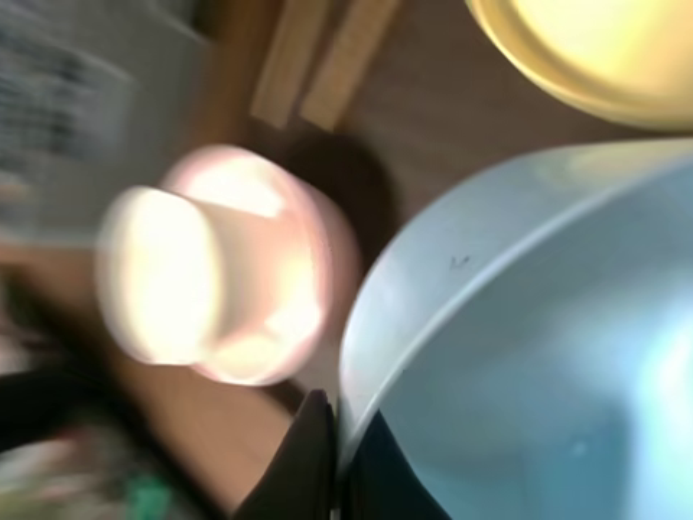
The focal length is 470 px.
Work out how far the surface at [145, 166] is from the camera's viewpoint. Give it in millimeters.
324

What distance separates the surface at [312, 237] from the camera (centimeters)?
21.6

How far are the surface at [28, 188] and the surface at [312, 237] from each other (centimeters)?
18.9

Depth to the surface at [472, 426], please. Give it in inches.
5.2

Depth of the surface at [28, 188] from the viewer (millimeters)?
274

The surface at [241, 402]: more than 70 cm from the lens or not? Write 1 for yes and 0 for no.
0

